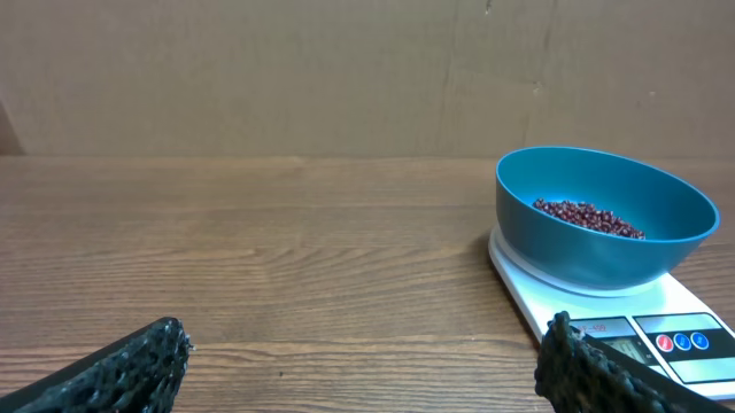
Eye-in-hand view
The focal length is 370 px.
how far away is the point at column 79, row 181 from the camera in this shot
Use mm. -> 522
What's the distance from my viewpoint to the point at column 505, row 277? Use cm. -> 34.1
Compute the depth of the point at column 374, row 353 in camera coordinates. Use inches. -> 11.3
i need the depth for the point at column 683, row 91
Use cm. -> 59.8
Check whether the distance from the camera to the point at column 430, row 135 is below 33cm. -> no
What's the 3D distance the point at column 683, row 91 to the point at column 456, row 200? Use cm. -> 44.4
